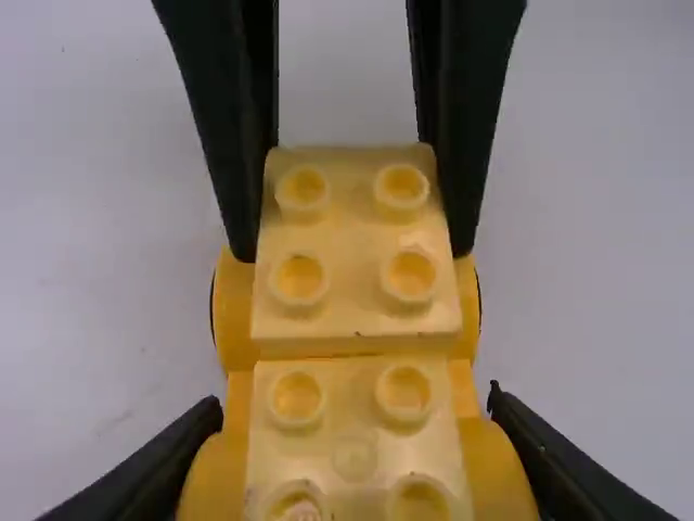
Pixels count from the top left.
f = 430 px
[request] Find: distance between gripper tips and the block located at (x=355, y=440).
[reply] 32 millimeters
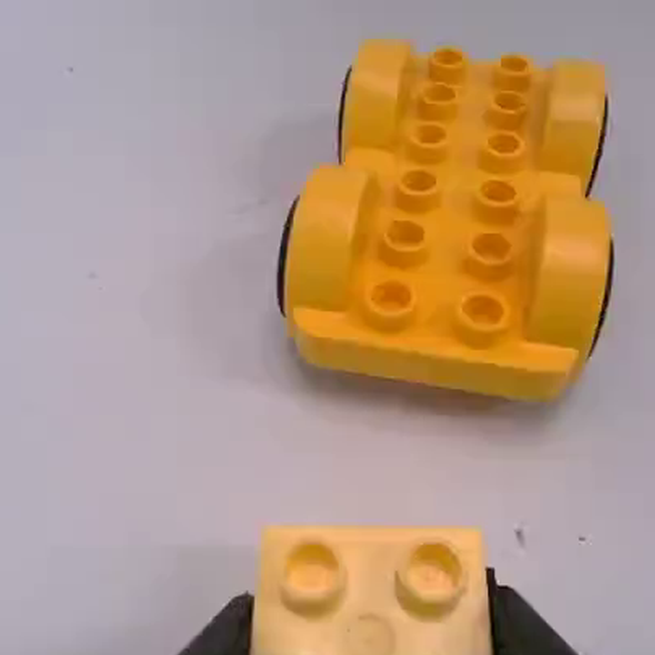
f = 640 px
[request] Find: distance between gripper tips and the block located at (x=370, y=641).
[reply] 11 millimeters
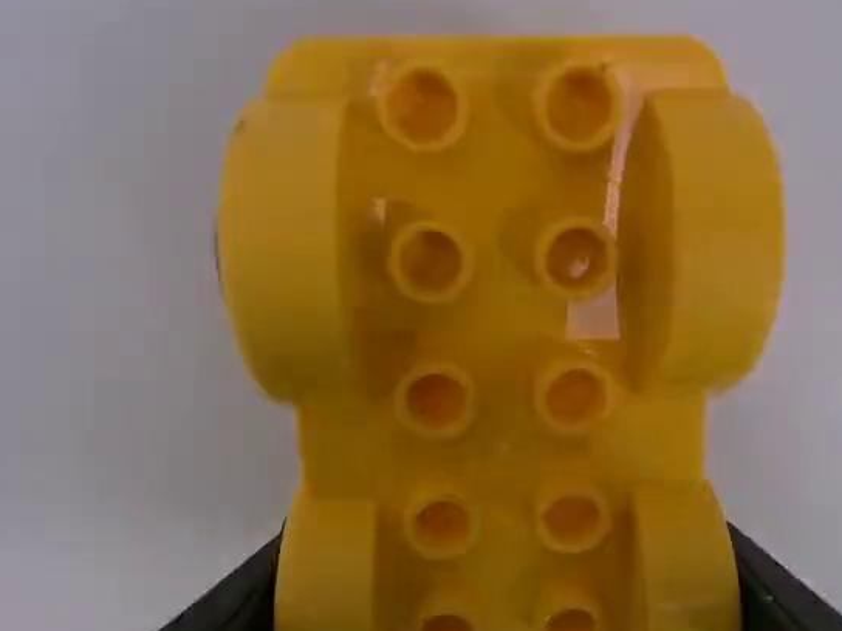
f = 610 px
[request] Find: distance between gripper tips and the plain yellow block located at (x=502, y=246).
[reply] 51 millimeters
